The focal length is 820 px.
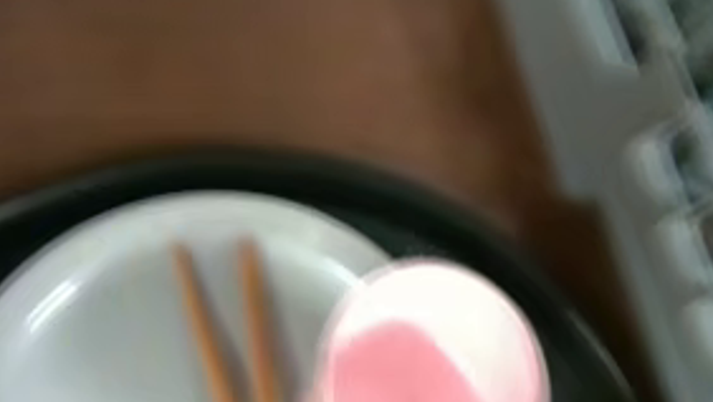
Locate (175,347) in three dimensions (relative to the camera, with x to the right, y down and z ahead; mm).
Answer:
(-69, 57, 342)

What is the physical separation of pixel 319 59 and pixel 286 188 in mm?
85

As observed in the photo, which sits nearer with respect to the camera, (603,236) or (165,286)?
(165,286)

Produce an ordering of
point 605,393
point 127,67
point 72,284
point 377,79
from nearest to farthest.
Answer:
point 72,284, point 605,393, point 127,67, point 377,79

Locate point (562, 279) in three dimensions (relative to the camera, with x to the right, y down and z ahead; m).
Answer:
(0.103, 0.039, 0.402)

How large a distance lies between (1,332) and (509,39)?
0.288 metres

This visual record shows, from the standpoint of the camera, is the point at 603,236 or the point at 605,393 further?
the point at 603,236

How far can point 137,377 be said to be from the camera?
0.334 meters

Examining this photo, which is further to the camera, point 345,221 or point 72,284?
point 345,221

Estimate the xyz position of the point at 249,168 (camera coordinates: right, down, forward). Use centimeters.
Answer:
(-4.3, -1.4, 36.3)

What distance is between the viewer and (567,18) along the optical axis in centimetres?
41.2

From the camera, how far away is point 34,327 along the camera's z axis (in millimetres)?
328

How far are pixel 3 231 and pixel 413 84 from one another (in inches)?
7.84

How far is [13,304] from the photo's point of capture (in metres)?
0.324

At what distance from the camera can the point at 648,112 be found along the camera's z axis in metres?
0.360

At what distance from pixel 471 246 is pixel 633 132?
93mm

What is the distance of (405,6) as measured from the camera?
1.478 ft

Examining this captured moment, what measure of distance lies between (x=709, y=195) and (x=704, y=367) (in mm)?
75

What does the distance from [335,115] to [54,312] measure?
0.153 metres

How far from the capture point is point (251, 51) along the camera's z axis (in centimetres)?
41.6

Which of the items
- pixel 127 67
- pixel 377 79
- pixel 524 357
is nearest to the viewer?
pixel 524 357

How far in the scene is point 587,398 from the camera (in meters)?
0.371

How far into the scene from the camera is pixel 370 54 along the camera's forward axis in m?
0.432
